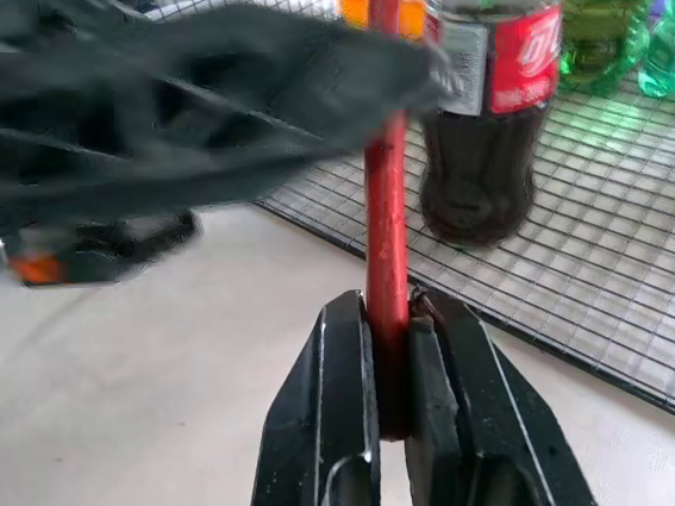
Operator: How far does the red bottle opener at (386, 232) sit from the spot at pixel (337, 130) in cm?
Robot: 2.2 centimetres.
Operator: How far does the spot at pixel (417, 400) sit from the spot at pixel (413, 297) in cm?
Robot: 2.5 centimetres.
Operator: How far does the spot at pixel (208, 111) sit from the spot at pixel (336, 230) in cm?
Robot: 19.3 centimetres.
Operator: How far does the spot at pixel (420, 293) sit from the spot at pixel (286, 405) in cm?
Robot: 3.5 centimetres.
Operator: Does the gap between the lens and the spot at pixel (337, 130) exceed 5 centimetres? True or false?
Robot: True.
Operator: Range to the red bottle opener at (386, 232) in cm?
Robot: 8.1 centimetres.
